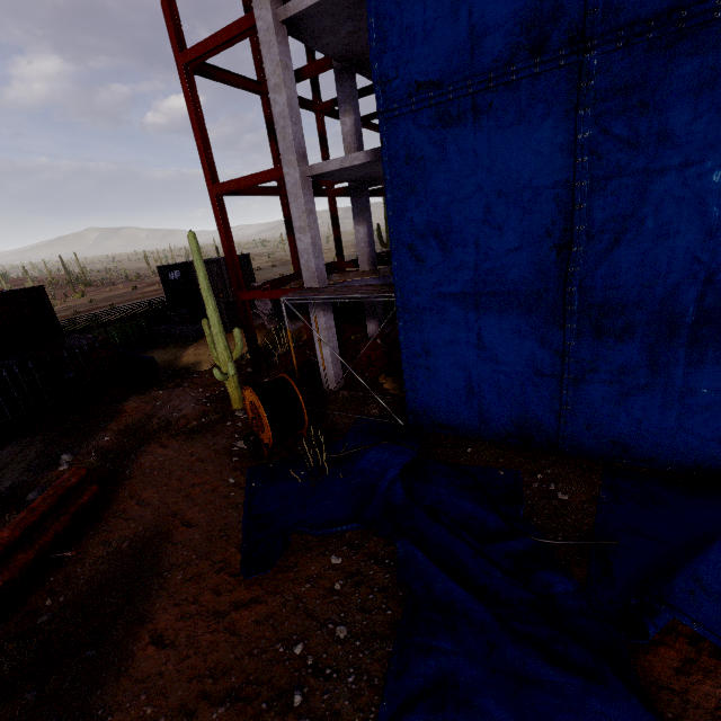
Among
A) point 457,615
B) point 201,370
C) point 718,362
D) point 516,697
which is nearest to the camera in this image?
point 516,697

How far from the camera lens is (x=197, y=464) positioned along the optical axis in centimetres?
1041

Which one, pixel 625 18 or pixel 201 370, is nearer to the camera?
pixel 625 18

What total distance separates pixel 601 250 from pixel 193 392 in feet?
50.2

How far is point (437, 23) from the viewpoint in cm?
686

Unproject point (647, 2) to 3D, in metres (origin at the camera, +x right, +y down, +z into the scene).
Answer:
(4.39, -5.47, 5.52)

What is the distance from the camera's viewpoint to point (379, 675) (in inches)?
194

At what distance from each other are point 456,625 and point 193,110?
16326 millimetres

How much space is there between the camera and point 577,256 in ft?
23.4

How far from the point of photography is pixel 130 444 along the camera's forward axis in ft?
39.0

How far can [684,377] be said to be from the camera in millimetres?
6988

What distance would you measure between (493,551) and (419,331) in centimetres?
517

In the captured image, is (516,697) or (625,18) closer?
(516,697)

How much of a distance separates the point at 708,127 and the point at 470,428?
23.8 feet

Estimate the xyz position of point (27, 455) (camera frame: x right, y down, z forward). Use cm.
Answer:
(-1129, 323, 1223)

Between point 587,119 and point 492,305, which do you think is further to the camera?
point 492,305

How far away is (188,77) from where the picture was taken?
1254 cm

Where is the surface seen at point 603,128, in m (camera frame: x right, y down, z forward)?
(4.22, -4.03, 6.27)

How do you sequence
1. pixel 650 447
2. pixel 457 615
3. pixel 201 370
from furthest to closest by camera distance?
1. pixel 201 370
2. pixel 650 447
3. pixel 457 615

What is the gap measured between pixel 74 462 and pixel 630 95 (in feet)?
53.9

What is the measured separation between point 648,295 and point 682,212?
146 centimetres

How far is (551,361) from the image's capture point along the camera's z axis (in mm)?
8062

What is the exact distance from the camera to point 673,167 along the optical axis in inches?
237
